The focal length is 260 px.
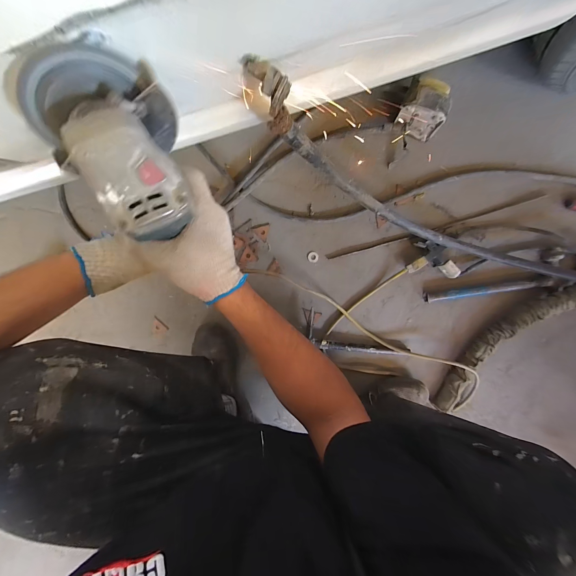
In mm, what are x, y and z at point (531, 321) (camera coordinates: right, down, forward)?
(577, 80, 623)

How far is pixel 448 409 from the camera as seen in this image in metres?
0.61

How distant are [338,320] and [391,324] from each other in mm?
123

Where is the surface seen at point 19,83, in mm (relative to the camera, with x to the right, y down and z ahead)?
(-172, -131, 169)

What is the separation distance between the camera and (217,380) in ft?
1.69

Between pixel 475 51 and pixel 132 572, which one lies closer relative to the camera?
pixel 132 572

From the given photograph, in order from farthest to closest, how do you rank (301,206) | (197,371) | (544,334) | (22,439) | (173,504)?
(544,334) → (301,206) → (197,371) → (173,504) → (22,439)

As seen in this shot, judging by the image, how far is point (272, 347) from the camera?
0.968 feet

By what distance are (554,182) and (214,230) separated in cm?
77.1

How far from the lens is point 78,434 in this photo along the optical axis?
21.5cm

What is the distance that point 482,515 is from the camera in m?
0.22

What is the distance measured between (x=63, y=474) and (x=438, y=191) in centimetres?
72.1

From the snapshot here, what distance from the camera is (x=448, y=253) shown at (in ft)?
1.96

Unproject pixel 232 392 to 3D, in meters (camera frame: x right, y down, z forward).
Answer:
(-0.113, 0.214, 0.536)

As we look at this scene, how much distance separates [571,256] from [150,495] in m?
0.99

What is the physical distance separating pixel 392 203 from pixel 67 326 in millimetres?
792

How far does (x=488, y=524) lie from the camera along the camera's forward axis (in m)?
0.21

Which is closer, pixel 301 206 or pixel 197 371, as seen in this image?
pixel 197 371

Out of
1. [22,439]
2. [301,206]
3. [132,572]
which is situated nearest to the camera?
[132,572]

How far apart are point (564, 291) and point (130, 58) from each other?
91.9 centimetres

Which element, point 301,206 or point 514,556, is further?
point 301,206

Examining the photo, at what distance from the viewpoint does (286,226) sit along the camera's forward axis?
1.928ft

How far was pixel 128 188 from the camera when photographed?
0.651 feet
